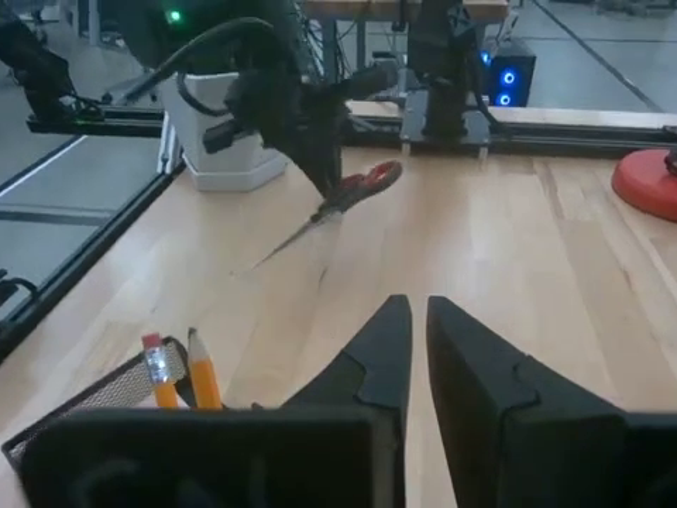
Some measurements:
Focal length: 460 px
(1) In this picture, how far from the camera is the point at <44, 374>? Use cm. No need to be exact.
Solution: Maybe 36cm.
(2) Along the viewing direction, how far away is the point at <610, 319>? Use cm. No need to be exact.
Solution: I'd say 37cm.
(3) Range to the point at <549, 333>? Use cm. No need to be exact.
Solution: The depth is 37cm.
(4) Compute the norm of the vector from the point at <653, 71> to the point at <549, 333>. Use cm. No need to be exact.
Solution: Straight line: 435cm.
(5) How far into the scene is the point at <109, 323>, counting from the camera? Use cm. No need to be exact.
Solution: Depth: 40cm.
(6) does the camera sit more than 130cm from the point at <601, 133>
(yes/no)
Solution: no
